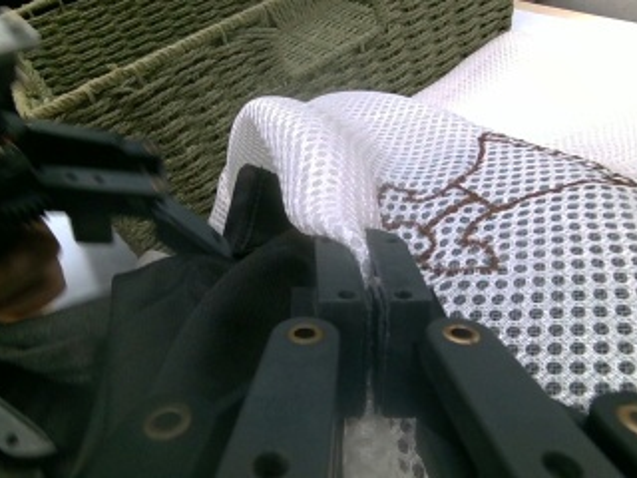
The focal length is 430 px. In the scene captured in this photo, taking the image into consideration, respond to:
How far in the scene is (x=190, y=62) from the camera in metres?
0.25

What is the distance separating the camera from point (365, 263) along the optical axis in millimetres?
95

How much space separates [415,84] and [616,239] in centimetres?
26.7

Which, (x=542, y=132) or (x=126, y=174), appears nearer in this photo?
(x=126, y=174)

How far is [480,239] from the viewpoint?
138 mm

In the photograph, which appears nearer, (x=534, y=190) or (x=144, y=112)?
(x=534, y=190)

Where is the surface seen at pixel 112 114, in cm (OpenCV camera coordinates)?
(-11.5, -6.9, 23.9)

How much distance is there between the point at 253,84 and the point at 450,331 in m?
0.24

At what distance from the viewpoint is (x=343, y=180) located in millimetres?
132

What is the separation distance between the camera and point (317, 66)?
29.8 cm

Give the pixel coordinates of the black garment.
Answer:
(184, 329)

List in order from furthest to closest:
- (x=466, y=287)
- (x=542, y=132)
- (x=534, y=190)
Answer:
(x=542, y=132) > (x=534, y=190) > (x=466, y=287)

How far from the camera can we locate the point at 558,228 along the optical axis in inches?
5.13

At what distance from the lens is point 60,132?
0.575 feet

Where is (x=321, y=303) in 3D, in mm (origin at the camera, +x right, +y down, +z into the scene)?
(1, 12, 78)

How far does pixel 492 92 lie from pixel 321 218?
275 millimetres

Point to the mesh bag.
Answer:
(532,247)

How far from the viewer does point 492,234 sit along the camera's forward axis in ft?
0.46

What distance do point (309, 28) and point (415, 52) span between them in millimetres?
99
